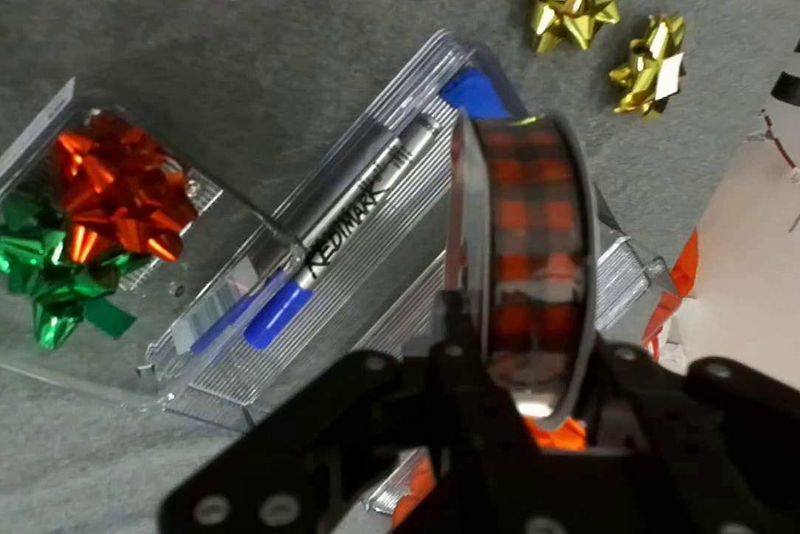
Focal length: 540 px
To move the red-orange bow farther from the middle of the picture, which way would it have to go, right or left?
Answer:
left
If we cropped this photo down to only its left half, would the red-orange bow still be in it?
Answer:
yes
